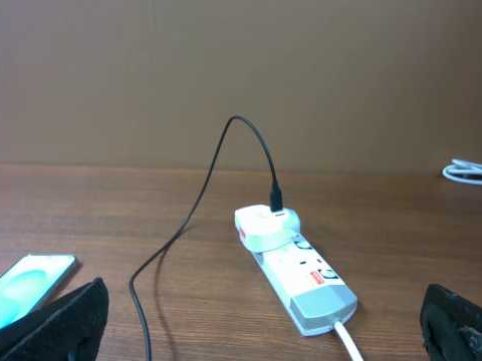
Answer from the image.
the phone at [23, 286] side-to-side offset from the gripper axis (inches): left 10.2
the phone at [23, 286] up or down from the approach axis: down
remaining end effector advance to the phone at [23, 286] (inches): 7.6
